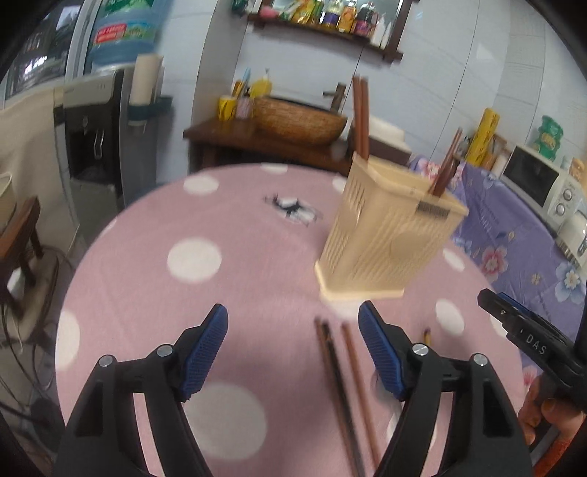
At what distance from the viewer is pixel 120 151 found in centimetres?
54.0

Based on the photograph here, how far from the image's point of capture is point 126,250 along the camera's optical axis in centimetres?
23.2

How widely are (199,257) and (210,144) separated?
2.075 feet

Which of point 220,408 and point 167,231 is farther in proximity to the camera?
point 167,231

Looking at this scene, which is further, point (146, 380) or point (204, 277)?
point (204, 277)

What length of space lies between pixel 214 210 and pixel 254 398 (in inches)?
10.91

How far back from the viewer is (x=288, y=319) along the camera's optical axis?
0.750ft

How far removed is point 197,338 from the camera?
77 mm

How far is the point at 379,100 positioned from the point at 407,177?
1.012 metres

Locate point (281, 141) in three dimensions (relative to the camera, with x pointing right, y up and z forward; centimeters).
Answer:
(-4.3, 36.9, 73.5)

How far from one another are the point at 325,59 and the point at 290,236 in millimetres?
1036

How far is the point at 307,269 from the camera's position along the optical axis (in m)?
0.293

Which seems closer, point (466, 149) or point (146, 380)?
point (146, 380)

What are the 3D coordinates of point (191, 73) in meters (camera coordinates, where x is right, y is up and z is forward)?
(-0.375, 0.632, 0.575)

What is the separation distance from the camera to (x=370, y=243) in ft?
0.683

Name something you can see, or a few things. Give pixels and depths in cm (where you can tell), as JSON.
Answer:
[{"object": "microwave", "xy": [539, 183]}, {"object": "round pink dotted table", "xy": [146, 293], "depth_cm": 20.1}, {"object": "woven basin", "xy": [297, 117], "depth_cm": 66.5}, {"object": "small tear", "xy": [293, 209], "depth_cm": 39.7}, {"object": "cream slotted utensil holder", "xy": [385, 235], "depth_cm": 20.2}, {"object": "purple floral cloth", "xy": [513, 238]}]

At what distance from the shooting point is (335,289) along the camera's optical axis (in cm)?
25.8

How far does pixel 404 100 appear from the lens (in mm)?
901
